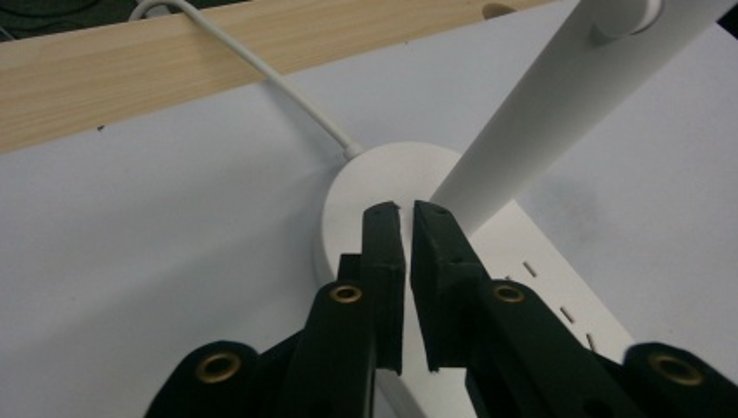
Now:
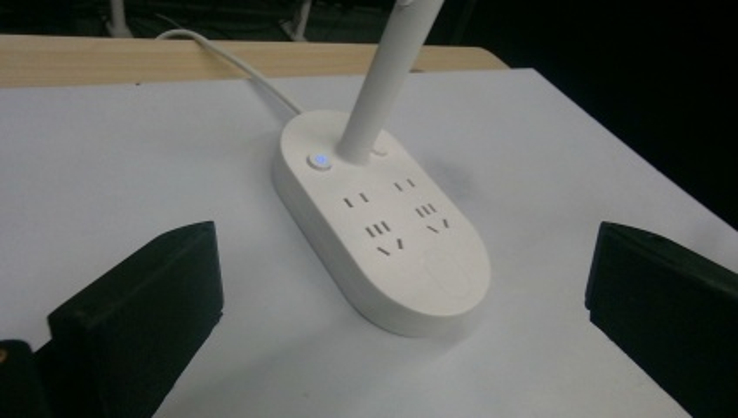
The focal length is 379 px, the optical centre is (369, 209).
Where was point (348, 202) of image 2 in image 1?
hidden
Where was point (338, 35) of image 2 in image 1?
out of view
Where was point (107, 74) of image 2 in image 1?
[64, 99]
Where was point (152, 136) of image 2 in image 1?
[130, 226]
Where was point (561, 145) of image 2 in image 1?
[711, 106]
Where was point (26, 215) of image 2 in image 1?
out of view
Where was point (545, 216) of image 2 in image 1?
[703, 245]
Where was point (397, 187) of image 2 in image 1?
hidden
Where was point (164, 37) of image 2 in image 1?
[139, 15]
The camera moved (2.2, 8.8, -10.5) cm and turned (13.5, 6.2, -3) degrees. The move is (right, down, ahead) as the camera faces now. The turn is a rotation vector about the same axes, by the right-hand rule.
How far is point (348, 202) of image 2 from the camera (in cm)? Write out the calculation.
Match in image 1: hidden, so can't triangulate
Depth by eye ≈ 23.3 cm
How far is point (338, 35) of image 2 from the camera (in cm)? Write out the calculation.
Match in image 1: out of view, so can't triangulate
Depth by eye ≈ 211.7 cm
